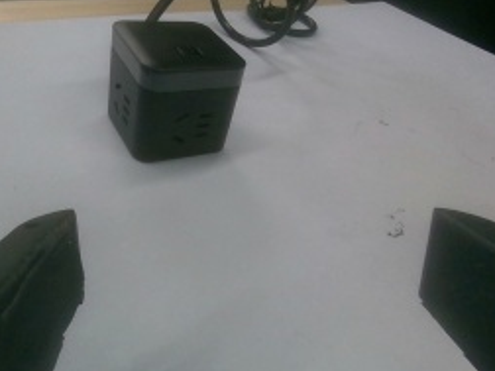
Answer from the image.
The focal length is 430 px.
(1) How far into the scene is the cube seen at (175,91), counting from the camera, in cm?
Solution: I'd estimate 21.4 cm.
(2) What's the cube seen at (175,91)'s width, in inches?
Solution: 2.9 in
